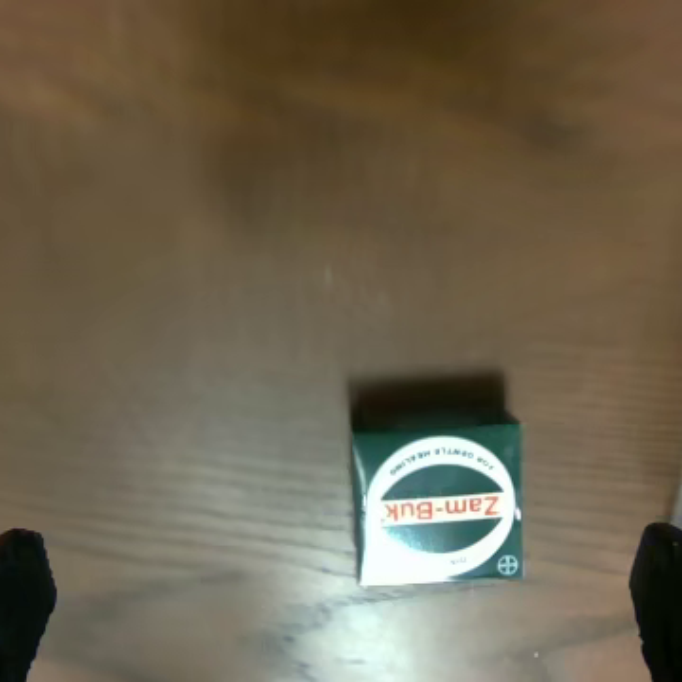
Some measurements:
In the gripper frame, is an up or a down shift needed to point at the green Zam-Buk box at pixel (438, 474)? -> down
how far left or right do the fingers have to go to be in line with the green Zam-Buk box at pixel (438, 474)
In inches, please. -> 1.6in to the right
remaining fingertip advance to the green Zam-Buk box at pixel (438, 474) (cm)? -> 11.0cm
